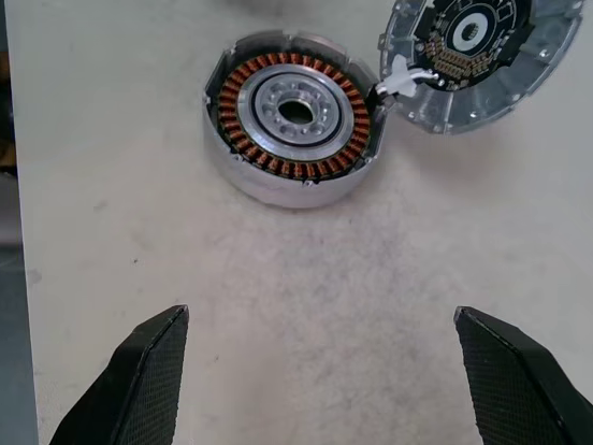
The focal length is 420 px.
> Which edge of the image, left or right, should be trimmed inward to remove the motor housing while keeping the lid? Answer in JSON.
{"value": "left"}
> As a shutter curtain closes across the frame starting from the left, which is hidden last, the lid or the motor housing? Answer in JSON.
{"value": "the lid"}
